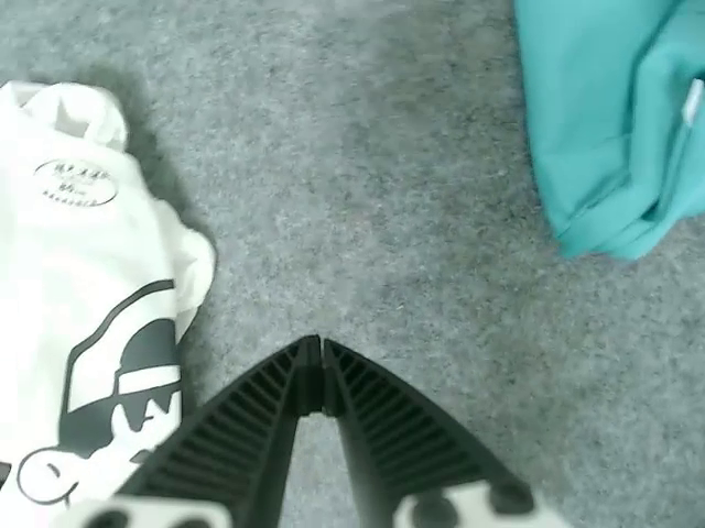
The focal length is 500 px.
### Compute the depth of the white printed shirt near (76,298) in camera coordinates. I need it in m.
0.201

### From the camera, how far is the teal shirt near (607,121), in m?
0.224

### Guess how far the spot at pixel (220,284) is from the lens. I need it in m.
0.260

### Please give distance of the teal shirt near (607,121) from the white printed shirt near (76,298). I need it in m.
0.240

